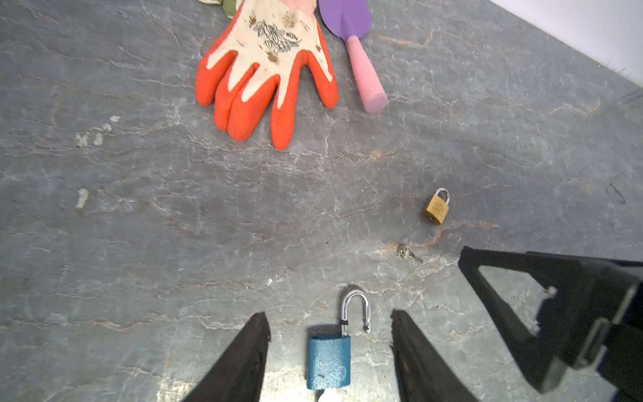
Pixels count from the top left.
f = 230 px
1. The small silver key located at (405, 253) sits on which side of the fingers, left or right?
Confirmed: right.
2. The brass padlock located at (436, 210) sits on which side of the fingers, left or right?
Confirmed: right.
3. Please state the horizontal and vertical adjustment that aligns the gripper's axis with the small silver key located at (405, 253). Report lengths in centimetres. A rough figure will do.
You'd move 9 centimetres to the right and 7 centimetres down.
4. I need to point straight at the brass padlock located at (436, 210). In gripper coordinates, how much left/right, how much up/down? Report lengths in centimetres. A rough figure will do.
Aligning the claw with the brass padlock located at (436, 210) in the tool frame takes 13 centimetres to the right and 4 centimetres down.
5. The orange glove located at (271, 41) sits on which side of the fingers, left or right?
Confirmed: left.
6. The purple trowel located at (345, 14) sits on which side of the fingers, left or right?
Confirmed: right.
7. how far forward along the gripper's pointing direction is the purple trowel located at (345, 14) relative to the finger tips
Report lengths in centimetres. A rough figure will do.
30 centimetres.
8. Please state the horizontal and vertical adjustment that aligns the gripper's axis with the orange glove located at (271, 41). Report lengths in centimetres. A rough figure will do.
Aligning the claw with the orange glove located at (271, 41) in the tool frame takes 5 centimetres to the left and 12 centimetres up.
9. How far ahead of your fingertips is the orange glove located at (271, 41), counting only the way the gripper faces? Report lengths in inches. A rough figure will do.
It's 9 inches.
